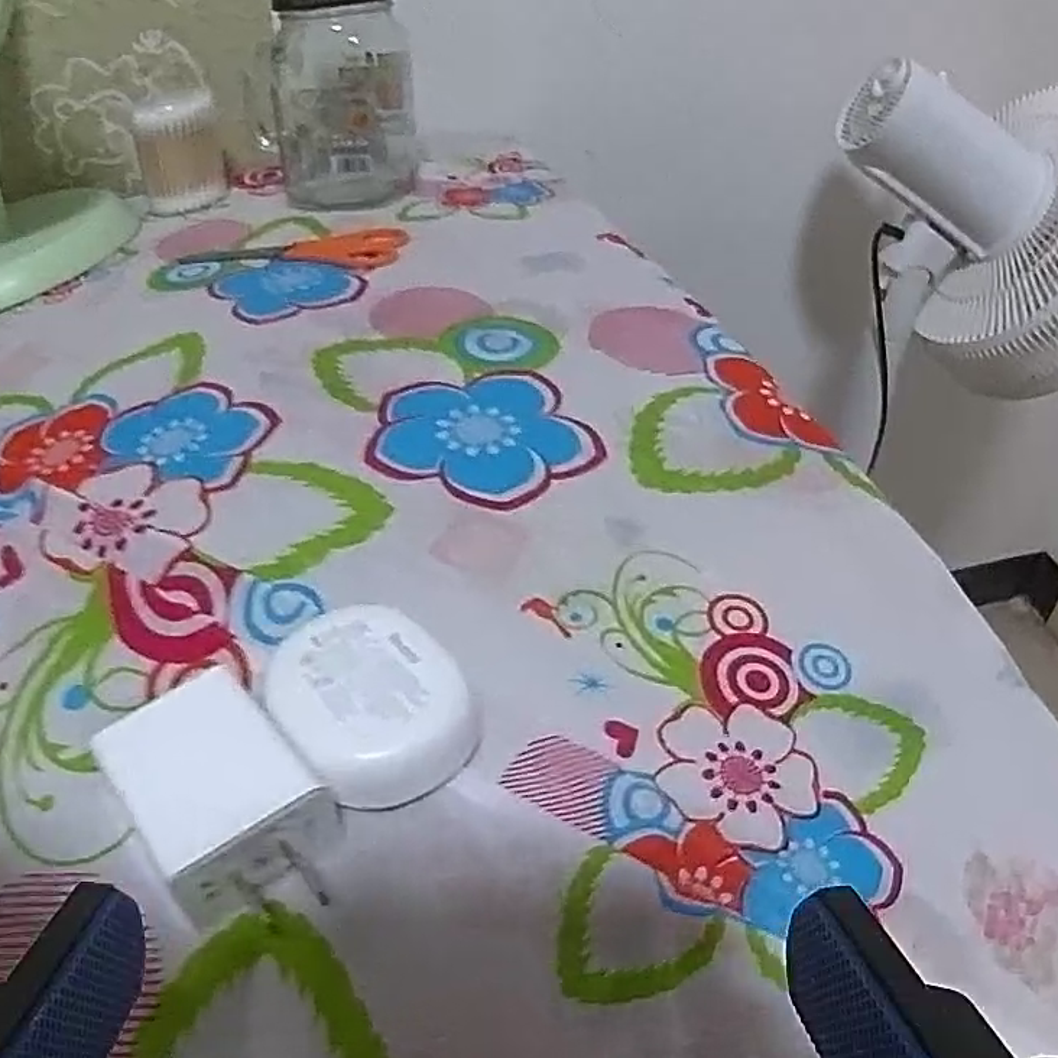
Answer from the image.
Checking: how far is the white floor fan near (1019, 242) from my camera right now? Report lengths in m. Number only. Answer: 0.511
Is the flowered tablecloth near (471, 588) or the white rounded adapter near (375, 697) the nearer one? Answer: white rounded adapter
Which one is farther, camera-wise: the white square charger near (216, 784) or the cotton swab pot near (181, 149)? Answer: cotton swab pot
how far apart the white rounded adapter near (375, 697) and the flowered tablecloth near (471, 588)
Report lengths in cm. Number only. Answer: 6.3
